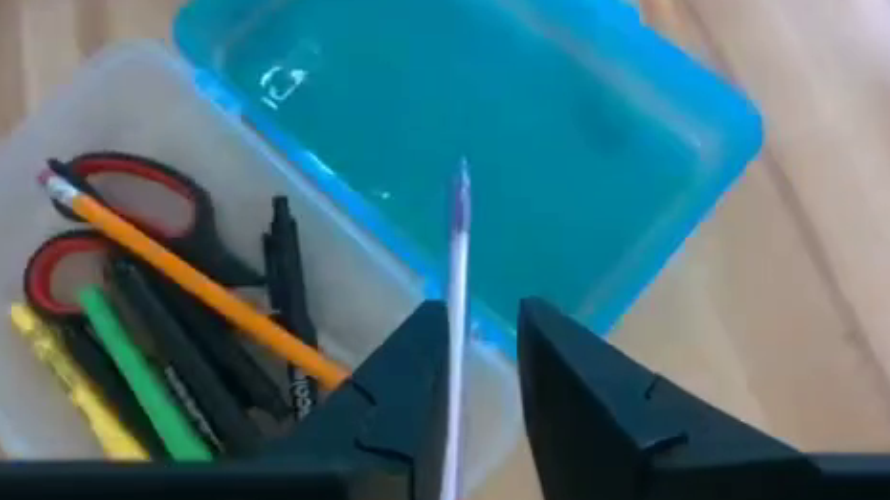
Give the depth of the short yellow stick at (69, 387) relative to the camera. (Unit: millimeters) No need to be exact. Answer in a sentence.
It's roughly 234 millimetres from the lens.
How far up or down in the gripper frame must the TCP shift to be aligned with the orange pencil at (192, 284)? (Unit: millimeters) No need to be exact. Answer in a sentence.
Shift 46 millimetres down.
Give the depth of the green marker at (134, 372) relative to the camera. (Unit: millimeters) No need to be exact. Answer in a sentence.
It's roughly 230 millimetres from the lens.
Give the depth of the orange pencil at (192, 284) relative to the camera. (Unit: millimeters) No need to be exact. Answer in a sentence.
It's roughly 234 millimetres from the lens.
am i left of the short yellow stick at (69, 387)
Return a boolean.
False
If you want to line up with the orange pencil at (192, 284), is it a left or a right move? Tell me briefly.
From what I can see, left.
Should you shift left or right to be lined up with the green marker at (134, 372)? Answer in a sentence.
Pretty sure it's left.
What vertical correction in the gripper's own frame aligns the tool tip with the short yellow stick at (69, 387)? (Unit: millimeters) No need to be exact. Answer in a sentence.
Move the gripper 83 millimetres down.
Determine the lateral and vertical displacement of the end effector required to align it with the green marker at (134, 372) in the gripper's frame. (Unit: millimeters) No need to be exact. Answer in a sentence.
The gripper should go 123 millimetres left and 75 millimetres down.
